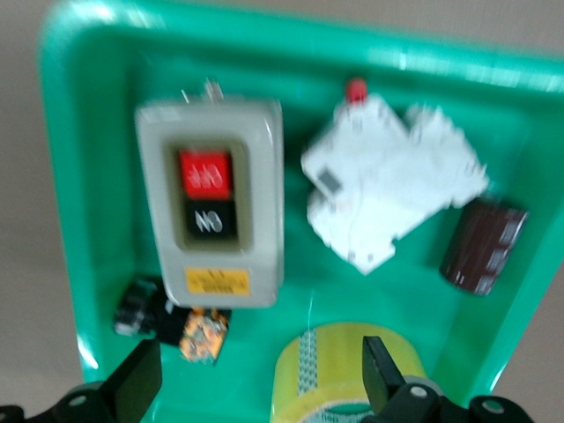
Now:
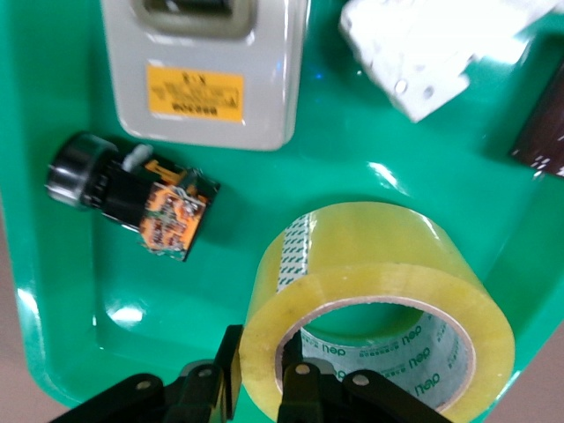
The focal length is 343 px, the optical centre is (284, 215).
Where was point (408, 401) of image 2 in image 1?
on the gripper
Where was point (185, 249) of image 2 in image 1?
[214, 357]
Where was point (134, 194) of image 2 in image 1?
[174, 324]
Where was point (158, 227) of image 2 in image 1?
[192, 344]
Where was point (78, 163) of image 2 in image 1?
[135, 307]
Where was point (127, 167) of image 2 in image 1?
[168, 310]
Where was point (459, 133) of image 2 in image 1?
[404, 255]
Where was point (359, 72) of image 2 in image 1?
hidden
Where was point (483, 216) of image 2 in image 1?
[433, 306]
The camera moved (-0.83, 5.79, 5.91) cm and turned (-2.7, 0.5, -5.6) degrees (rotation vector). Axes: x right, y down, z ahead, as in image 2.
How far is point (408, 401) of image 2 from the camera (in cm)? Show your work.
Same point in image 1: it moves with the camera, so can't triangulate
Depth by eye ≈ 9.8 cm
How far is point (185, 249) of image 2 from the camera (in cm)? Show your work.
Same point in image 1: (214, 357)
Lens distortion: small
Without the rotation = (214, 357) rotated by (2.7, -0.5, 5.6) degrees = (200, 331)
Disparity in y = 331 - 249 = 82 px
Pixels from centre = 331 - 215 = 116 px
Depth = (focal length × move down - pixels from centre × move ahead) / disparity = (343 × 5.79 - 116 × 5.91) / 82 = (1985.97 - 685.56) / 82 = 1300.41 / 82 = 15.9 cm
